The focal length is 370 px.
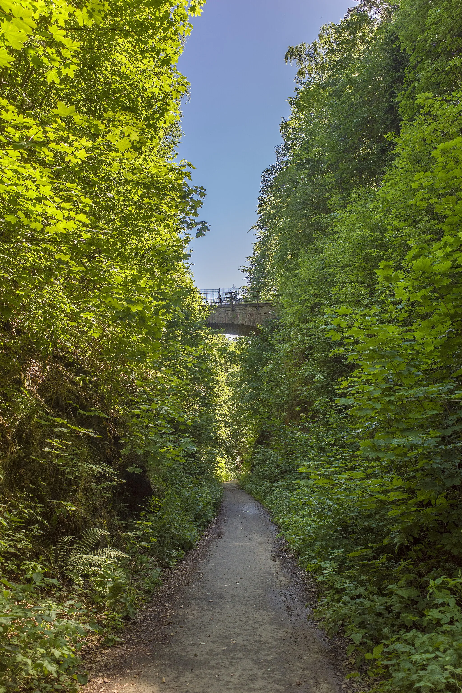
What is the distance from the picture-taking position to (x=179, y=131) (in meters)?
14.2

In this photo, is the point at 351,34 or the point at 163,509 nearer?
the point at 163,509

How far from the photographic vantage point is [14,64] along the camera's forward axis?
5.07 metres

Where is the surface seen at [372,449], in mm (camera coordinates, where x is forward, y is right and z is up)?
(3785, 1438, -1050)

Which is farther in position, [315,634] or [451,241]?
[315,634]

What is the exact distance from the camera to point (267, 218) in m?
22.4

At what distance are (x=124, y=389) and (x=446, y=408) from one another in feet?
17.5

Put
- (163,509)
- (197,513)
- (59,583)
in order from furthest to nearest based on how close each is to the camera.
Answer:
(197,513), (163,509), (59,583)

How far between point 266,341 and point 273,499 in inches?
393

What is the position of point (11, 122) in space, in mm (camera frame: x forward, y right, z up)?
(3783, -2233, 2283)

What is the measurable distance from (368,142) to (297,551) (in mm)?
16882

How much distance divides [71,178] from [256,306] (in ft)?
71.9

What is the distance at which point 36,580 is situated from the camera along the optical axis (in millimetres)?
3662

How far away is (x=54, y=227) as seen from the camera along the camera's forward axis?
3475mm

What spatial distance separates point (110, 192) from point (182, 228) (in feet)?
7.25

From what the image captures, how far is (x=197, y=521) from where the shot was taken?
11.3 metres

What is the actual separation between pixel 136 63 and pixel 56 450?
696 centimetres

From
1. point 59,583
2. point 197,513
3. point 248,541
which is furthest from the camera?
point 197,513

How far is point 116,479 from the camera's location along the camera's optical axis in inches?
258

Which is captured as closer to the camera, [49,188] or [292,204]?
[49,188]

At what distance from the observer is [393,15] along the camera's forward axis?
14.2 meters

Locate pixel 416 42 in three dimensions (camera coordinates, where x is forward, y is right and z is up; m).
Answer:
(12.66, 6.33, 10.36)

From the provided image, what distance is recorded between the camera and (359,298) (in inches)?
400
